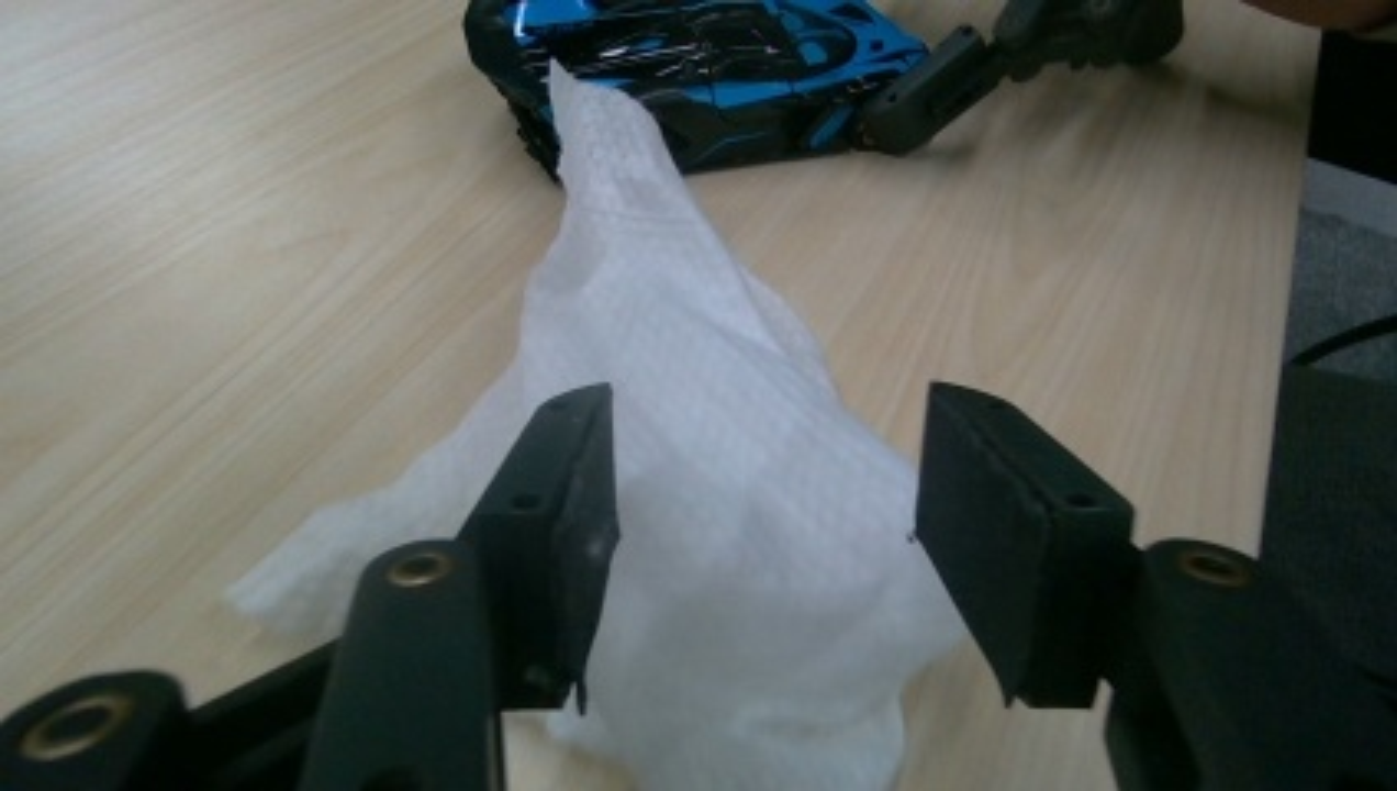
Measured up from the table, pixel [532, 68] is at 2.7 cm.
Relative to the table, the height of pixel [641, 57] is 2.6 cm.
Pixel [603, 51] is 2.6 cm above the table.
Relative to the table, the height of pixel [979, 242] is 0.0 cm.
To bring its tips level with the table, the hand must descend 4.7 cm.
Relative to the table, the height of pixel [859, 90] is 2.1 cm.
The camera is 14.4 cm above the table.
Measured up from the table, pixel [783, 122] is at 1.6 cm.
